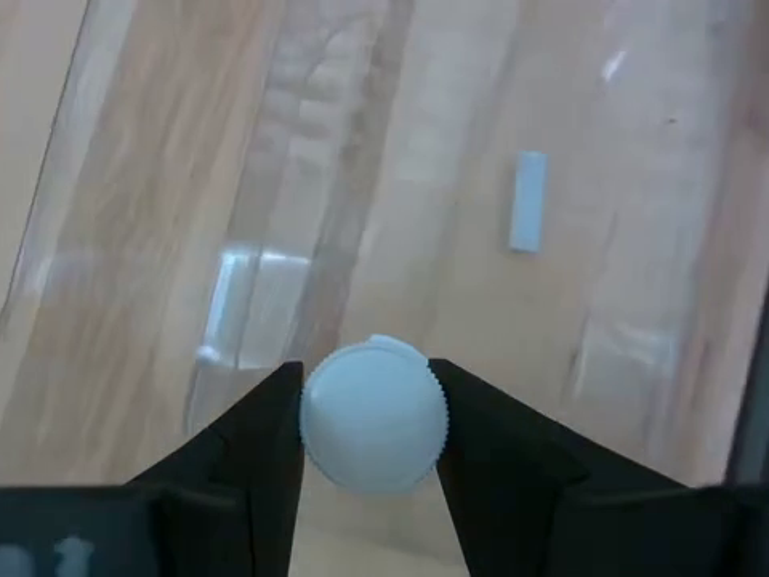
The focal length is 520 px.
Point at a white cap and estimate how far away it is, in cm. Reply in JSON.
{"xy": [372, 401], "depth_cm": 8.7}
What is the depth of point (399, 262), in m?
0.172
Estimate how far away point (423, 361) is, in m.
0.090
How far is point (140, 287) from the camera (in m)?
0.177
